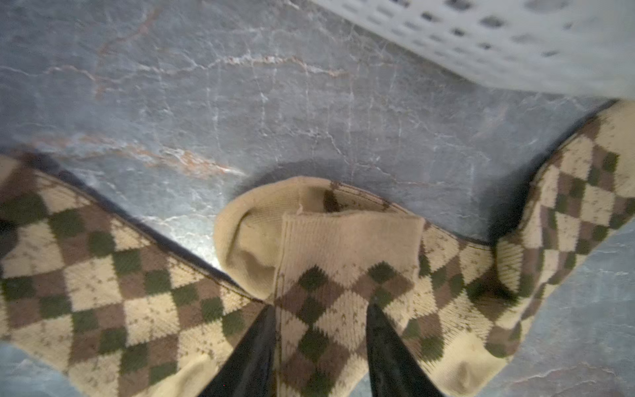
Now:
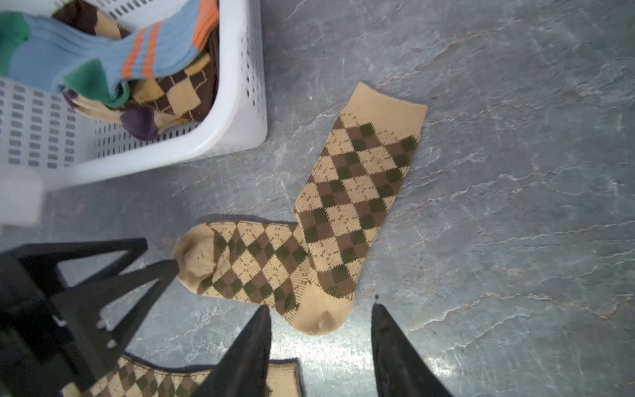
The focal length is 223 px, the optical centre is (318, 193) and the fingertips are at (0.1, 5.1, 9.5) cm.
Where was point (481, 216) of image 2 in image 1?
[620, 300]
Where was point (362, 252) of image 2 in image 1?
[534, 309]
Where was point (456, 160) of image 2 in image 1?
out of view
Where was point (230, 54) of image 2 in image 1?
out of view
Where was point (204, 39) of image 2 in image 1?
out of view
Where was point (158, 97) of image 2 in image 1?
out of view
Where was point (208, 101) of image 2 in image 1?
out of view
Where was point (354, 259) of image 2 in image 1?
[528, 316]
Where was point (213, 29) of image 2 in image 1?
out of view
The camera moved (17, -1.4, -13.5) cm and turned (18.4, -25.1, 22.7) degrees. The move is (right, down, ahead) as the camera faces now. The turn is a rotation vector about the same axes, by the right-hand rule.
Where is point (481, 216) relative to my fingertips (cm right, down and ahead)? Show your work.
Same point in image 1: (620, 300)
Lens distortion: small
Without the rotation = (620, 300) rotated by (-18.4, 25.1, -22.7) degrees = (2176, 241)
Shift in x = 2176 - 481 = 1695 px
Pixels from centre = 2176 - 318 = 1858 px
Depth = (focal length * move right - pixels from centre * move ahead) / shift = (223 * 17 - 1858 * (-13.5)) / 1695 = (3791 - (-25083)) / 1695 = 28874 / 1695 = 17.0 cm
Right of the camera = (x - centre x) * depth / focal length = (481 - 318) * 17.0 / 223 = 12.4 cm
Down from the camera = (y - centre y) * depth / focal length = (216 - 193) * 17.0 / 223 = 1.8 cm
Offset = (right, down, depth) - fingertips = (12.4, 1.8, 17.0) - (0.1, 5.1, 9.5) = (12.3, -3.3, 7.5) cm
Between the fingers? no
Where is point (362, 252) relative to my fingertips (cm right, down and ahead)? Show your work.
Same point in image 1: (534, 309)
Lens distortion: small
Without the rotation = (534, 309) rotated by (-18.4, 25.1, -22.7) degrees = (1295, 363)
Shift in x = 1295 - 362 = 933 px
Pixels from centre = 1295 - 318 = 977 px
Depth = (focal length * move right - pixels from centre * move ahead) / shift = (223 * 17 - 977 * (-13.5)) / 933 = (3791 - (-13189.5)) / 933 = 16980.5 / 933 = 18.2 cm
Right of the camera: about 3.6 cm
Down from the camera: about 4.5 cm
Offset = (right, down, depth) - fingertips = (3.6, 4.5, 18.2) - (0.1, 5.1, 9.5) = (3.5, -0.6, 8.7) cm
Between the fingers? no
